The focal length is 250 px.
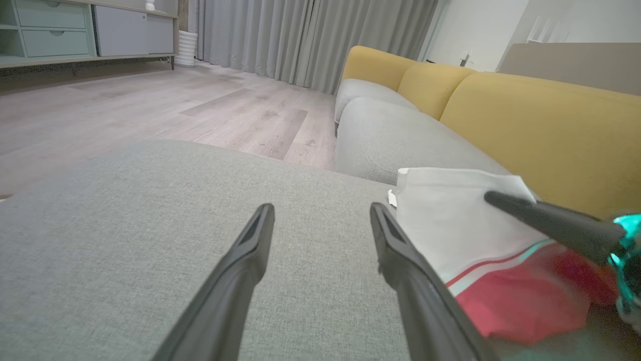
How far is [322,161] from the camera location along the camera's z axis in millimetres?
1380

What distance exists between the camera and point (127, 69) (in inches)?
80.68

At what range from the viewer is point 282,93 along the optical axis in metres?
2.688

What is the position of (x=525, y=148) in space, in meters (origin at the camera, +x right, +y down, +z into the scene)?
(0.730, -0.158, 0.850)

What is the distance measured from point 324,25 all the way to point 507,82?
268.8 centimetres

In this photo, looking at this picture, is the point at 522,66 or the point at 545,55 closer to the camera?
the point at 545,55

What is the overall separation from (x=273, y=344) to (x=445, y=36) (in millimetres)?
3141

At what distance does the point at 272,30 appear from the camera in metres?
3.088

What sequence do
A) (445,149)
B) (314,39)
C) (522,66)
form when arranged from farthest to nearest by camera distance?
(314,39) > (522,66) > (445,149)

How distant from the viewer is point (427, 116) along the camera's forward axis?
1.390m

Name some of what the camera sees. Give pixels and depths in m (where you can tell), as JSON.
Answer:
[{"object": "garment", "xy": [466, 225]}, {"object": "grey sofa seat", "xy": [400, 135], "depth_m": 0.816}]

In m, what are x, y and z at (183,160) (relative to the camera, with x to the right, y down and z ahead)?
(-0.193, -0.045, 0.340)

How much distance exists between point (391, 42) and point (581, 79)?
255.2cm

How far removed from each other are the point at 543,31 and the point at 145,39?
9.346ft

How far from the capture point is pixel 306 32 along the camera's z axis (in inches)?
121.88

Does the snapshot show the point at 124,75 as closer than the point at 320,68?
Yes

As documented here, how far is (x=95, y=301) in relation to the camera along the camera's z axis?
0.516ft

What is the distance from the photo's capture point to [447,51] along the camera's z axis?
7.641 ft
